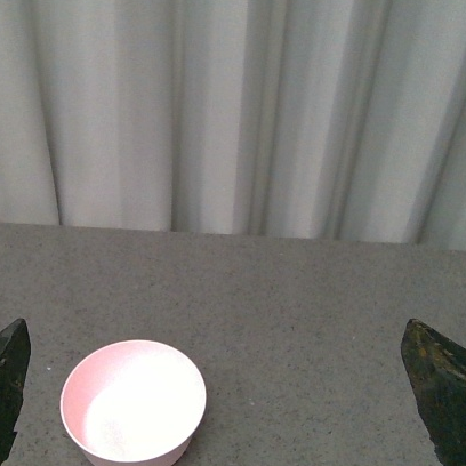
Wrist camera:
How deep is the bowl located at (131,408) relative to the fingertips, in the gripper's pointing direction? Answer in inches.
8.1 in or so.
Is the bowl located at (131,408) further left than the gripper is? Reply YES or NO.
YES
